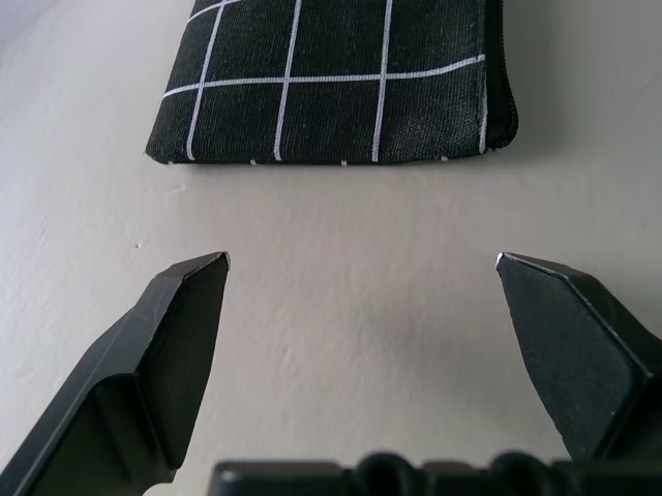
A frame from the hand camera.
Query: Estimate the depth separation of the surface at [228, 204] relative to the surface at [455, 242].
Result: 3.7 cm
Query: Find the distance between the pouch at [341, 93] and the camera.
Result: 14.8 cm
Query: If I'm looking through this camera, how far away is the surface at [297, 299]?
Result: 14.0 cm
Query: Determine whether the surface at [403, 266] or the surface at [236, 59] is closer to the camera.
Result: the surface at [403, 266]
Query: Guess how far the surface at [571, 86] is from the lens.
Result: 13.1 cm
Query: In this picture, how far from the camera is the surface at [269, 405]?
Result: 12.9 cm
